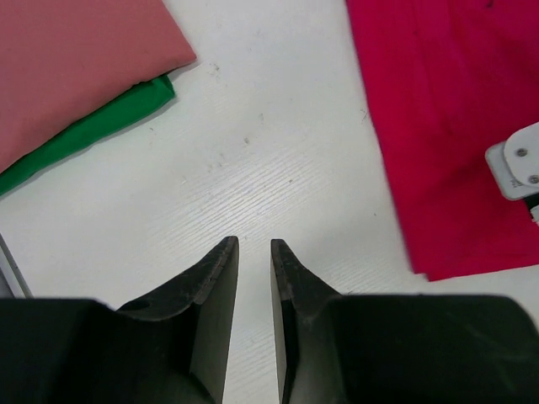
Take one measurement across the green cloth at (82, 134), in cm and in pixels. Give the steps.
True size ≈ 2.6 cm
Edges: (75, 122), (89, 145)
Size in pixels = √((89 - 75)² + (145 - 122)²) = 27 px
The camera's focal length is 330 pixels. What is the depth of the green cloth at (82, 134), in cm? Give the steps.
Distance = focal length · true size / size in pixels = 330 · 2.6 / 27 = 31.8 cm
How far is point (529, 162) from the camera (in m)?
0.207
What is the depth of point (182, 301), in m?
0.078
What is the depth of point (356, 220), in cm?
33.6
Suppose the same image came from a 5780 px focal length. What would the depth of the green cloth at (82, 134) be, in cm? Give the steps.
Distance = focal length · true size / size in pixels = 5780 · 2.6 / 27 = 556.6 cm
